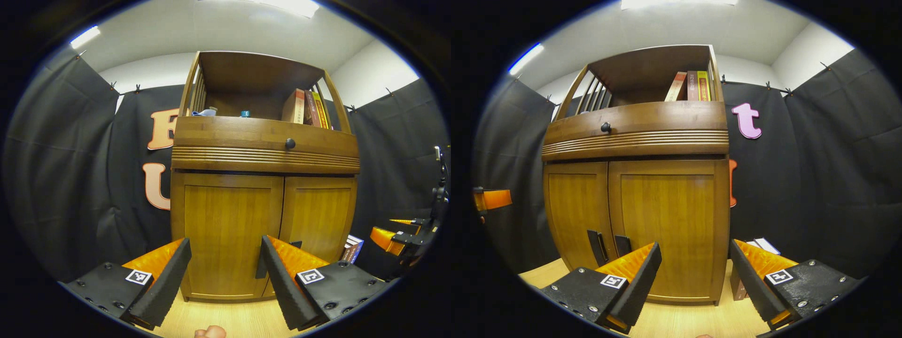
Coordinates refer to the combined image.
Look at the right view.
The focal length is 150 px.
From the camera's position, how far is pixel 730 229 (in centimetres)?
77.5

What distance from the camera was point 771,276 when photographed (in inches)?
2.17

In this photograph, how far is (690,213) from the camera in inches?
12.62

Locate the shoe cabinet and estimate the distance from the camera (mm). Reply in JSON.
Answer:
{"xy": [636, 206], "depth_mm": 334}

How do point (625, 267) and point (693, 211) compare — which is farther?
point (693, 211)

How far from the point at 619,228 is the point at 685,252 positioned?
0.580ft

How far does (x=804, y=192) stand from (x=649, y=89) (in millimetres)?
1247

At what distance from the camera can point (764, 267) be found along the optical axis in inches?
2.85

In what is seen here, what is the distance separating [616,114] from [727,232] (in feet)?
1.41

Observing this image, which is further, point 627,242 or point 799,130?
point 799,130

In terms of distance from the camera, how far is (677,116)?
0.33 m

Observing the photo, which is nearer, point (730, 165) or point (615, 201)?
point (615, 201)

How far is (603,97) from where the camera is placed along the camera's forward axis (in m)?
0.73

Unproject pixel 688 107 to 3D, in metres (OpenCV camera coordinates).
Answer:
(0.026, -0.168, 0.334)

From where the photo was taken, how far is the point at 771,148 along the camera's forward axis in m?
0.81

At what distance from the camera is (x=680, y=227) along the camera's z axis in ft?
1.05

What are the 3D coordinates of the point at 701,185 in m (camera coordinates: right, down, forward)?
(0.054, 0.041, 0.325)

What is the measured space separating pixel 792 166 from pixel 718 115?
79.4cm
